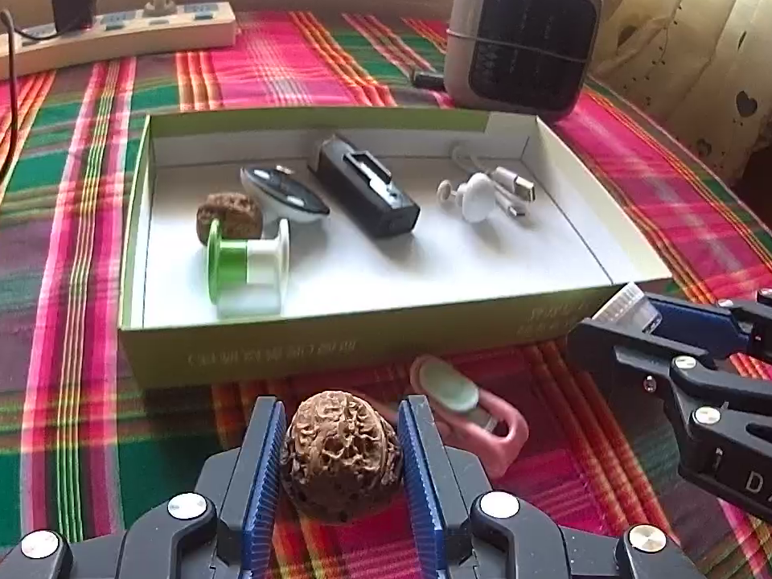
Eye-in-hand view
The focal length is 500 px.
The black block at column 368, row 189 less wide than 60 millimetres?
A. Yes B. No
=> A
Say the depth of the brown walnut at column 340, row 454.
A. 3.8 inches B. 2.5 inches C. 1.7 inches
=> A
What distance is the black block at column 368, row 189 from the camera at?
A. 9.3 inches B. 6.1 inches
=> A
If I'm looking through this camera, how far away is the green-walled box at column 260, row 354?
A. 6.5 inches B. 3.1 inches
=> A
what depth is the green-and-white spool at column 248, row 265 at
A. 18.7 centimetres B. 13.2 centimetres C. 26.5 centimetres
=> A
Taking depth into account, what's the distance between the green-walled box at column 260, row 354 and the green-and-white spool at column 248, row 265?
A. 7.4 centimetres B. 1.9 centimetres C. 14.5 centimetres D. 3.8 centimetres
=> D
